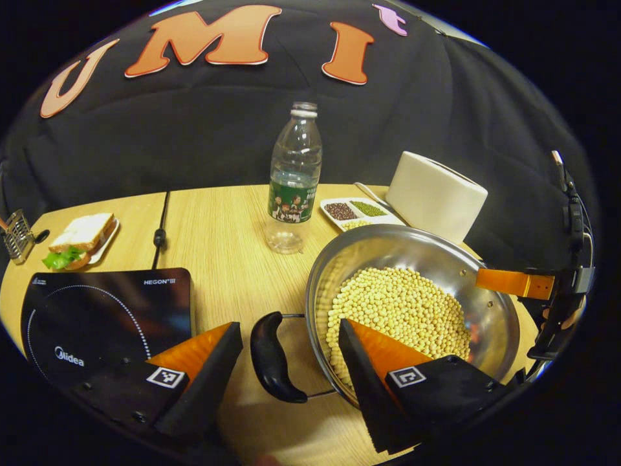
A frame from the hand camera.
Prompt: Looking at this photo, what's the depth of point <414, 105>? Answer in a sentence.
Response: It's 52.0 centimeters away.

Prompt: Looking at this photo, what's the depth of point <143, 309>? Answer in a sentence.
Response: It's 10.8 centimeters away.

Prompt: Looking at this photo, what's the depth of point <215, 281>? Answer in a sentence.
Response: It's 20.9 centimeters away.

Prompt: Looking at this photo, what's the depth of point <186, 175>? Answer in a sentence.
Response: It's 43.4 centimeters away.

